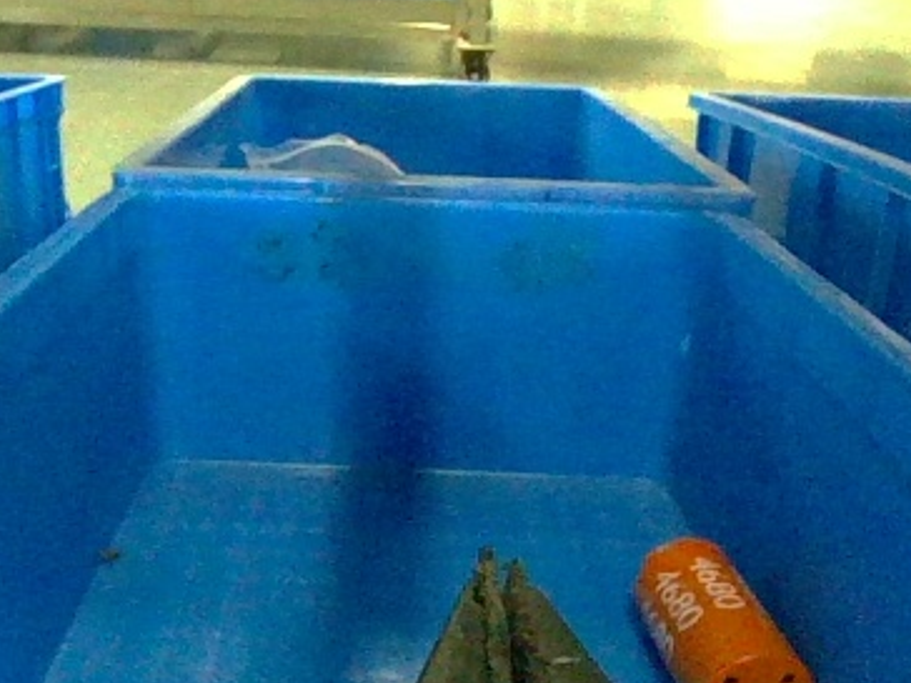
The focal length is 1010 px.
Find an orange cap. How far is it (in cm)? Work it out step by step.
Pixel: (722, 639)
Endpoints: (672, 677), (765, 610)
Apparent size = √((765 - 672)² + (677 - 610)²) = 115 px
Real size ≈ 4.3 cm
Distance = focal length × real size / apparent size = 1010 × 4.3 / 115 = 37.8 cm
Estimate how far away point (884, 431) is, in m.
0.327
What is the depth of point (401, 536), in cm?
51.3
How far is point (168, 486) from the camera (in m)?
0.543
